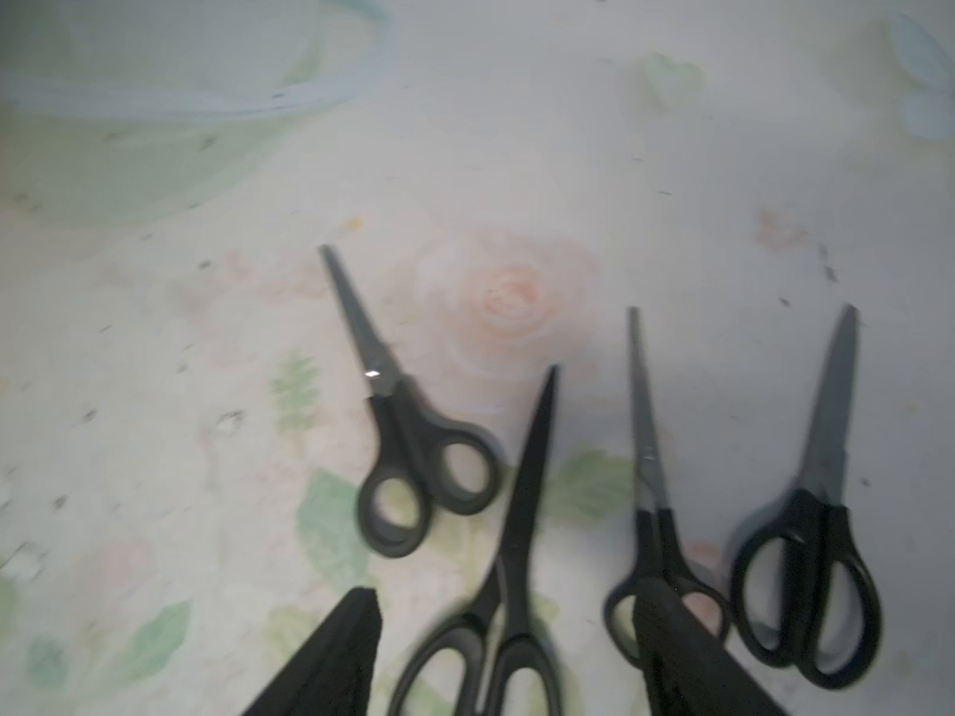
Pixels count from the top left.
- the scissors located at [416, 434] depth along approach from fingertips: 9 cm
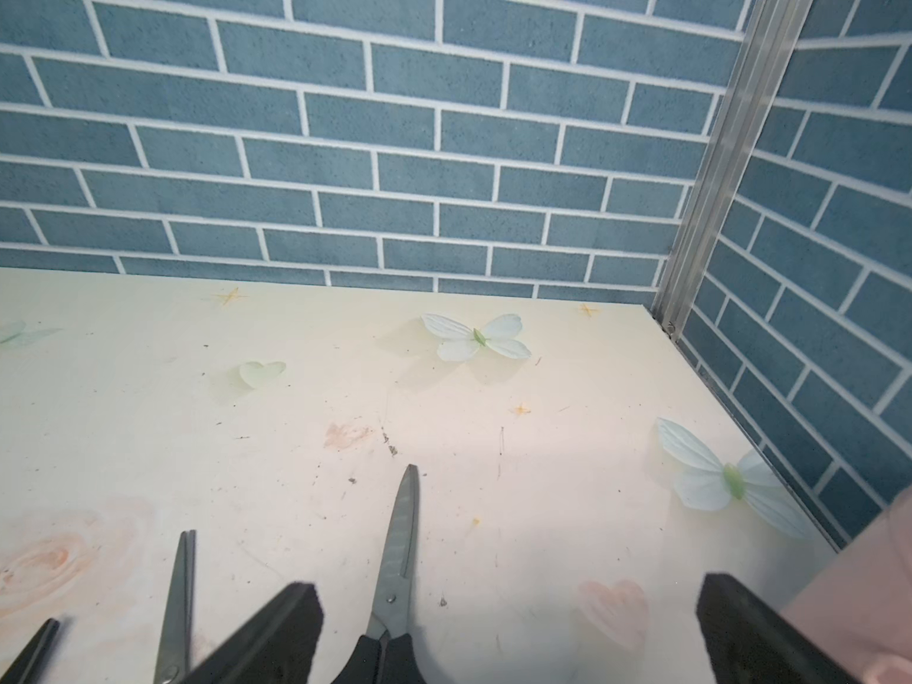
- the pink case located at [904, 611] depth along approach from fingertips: 2 cm
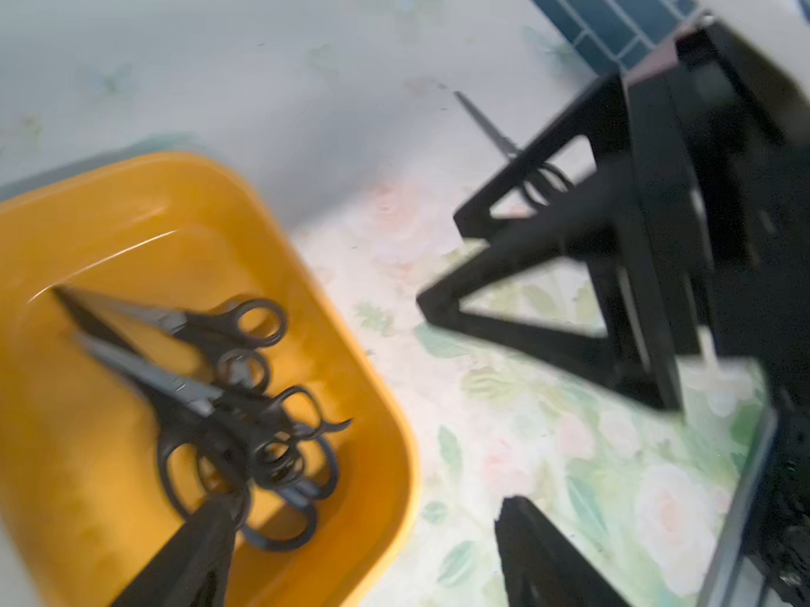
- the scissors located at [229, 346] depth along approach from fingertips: 14 cm
